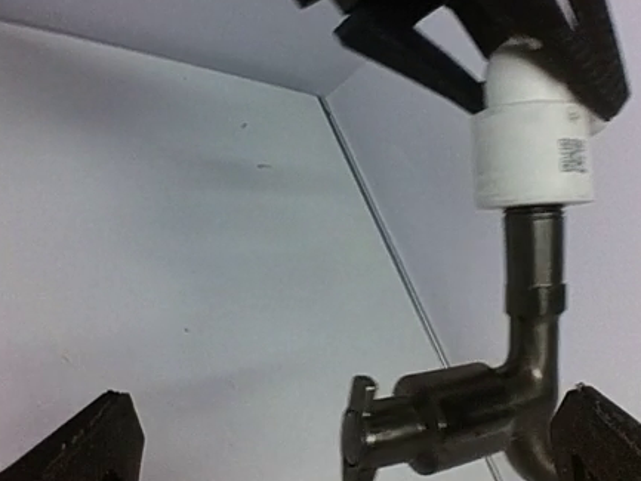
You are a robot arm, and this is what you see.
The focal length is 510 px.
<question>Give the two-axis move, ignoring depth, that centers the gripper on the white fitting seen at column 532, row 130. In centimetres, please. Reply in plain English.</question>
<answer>Roughly 5.0 cm right and 3.7 cm up.</answer>
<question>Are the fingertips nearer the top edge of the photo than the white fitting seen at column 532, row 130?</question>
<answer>No.</answer>
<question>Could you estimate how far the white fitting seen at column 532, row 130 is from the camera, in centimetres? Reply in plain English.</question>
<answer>Roughly 13.7 cm.</answer>
